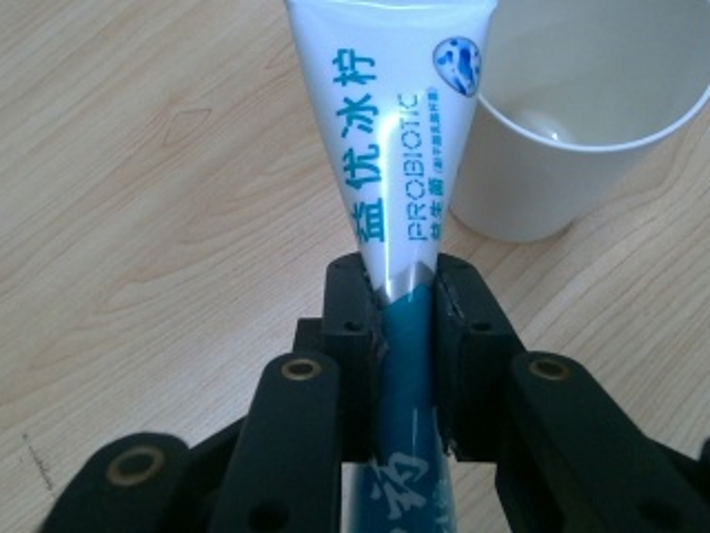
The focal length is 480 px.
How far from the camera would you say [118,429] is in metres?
0.217

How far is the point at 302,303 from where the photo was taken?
0.225m

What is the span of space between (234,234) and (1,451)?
0.147 meters

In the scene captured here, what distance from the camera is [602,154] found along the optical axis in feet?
0.428

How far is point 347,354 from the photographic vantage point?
77 millimetres

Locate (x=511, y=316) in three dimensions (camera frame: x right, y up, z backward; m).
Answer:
(0.069, -0.022, -0.215)

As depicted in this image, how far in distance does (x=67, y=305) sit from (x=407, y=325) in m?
0.210

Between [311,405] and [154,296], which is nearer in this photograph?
[311,405]

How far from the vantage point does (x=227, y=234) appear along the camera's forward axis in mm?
237

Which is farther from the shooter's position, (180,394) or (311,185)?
(311,185)

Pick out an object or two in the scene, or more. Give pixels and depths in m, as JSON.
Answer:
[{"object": "toothpaste tube", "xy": [400, 145], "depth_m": 0.091}]

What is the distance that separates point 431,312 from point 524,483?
34mm

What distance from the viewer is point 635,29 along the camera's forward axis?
16.4 cm

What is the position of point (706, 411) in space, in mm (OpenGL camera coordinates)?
(145, -60, -198)

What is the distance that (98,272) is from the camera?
23.8cm

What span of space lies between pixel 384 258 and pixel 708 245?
19.5cm

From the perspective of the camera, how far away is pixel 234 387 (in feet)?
0.715
